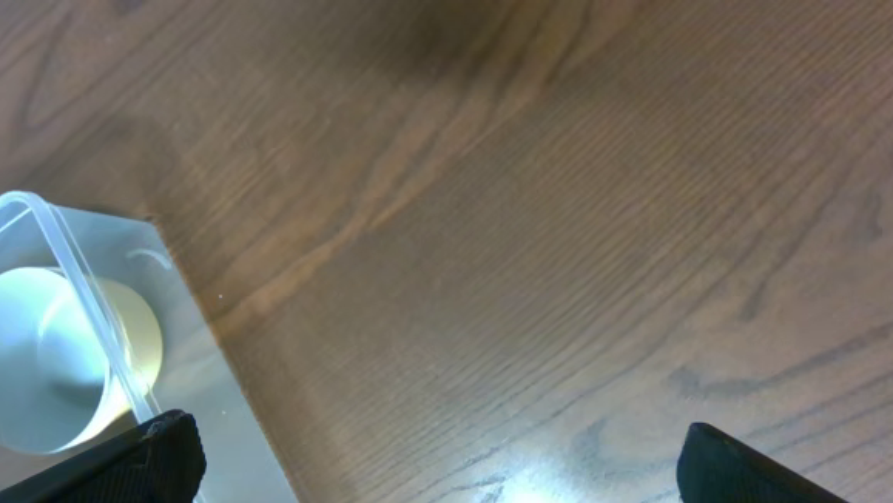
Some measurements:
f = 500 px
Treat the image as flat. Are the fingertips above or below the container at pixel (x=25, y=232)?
below
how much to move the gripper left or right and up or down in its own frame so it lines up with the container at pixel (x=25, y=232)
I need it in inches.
9.8 inches left / 1.2 inches down
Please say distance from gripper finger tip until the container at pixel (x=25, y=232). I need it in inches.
12.9 inches
